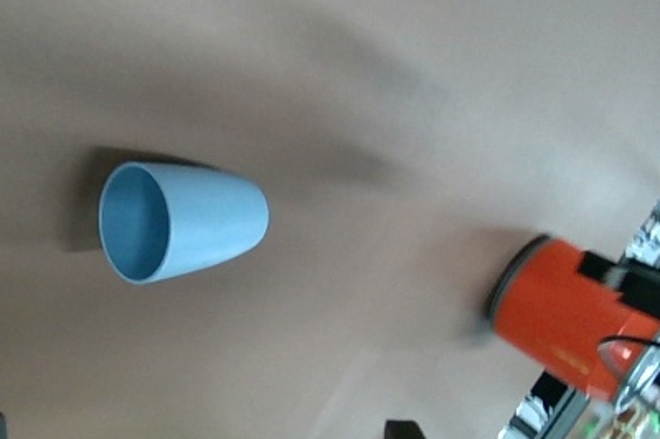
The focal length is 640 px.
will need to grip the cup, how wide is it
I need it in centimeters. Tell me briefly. 7.0cm wide.
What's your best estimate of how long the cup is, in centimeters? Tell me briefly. Around 11.9cm, longest side.
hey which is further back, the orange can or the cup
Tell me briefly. The farther one is the orange can.
